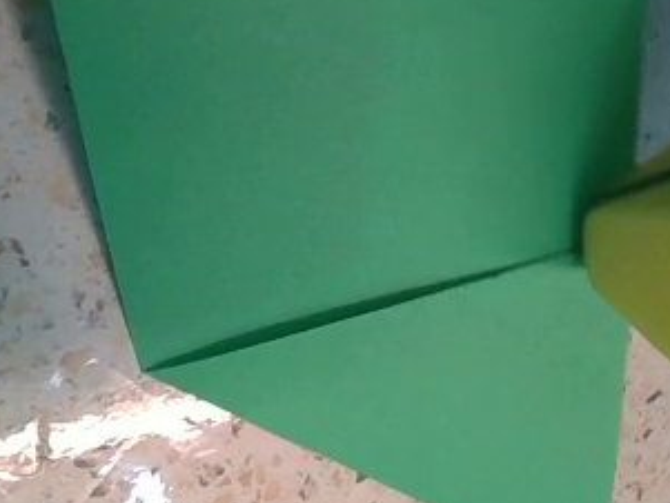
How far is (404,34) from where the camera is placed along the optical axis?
0.13m

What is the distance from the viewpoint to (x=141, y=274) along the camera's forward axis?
12.4 centimetres

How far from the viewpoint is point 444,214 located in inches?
5.66

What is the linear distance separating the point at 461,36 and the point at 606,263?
0.155ft

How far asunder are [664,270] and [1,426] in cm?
10.2

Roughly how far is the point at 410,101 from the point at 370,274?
28mm

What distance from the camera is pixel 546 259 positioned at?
15.6cm

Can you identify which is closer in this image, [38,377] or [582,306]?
[38,377]

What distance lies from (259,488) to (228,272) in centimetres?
4.1

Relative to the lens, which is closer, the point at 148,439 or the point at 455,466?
the point at 148,439

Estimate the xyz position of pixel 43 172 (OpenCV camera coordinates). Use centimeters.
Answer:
(-4.0, -1.1, 11.5)

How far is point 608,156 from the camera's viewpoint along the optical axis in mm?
155

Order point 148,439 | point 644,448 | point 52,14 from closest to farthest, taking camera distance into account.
point 52,14
point 148,439
point 644,448

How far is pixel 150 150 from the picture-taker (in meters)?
0.12

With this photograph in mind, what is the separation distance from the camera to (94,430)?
0.414 feet

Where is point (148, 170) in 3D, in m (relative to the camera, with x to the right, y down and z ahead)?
(-0.026, -0.011, 0.120)

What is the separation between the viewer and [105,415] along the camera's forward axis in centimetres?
12.7
